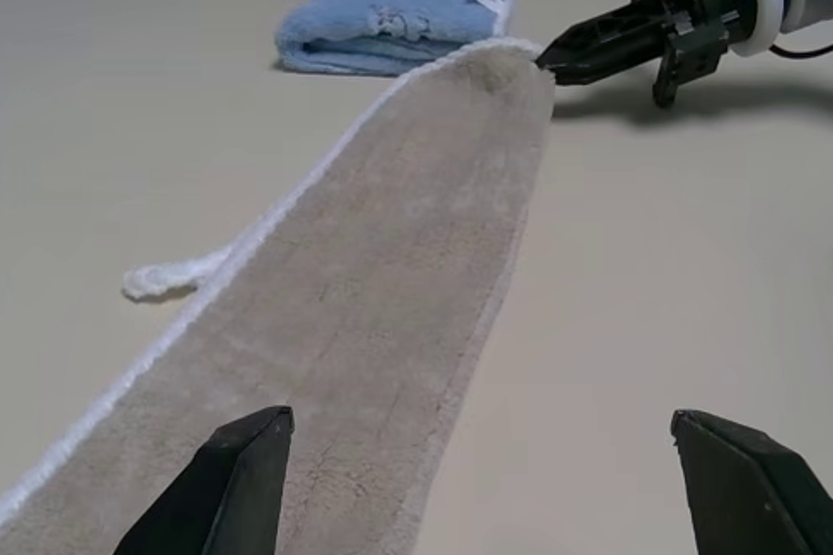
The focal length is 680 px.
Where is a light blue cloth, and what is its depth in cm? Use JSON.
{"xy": [379, 16], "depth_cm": 45.1}
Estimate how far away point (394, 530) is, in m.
0.20
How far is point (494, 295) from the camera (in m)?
0.29
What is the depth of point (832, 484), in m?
0.22
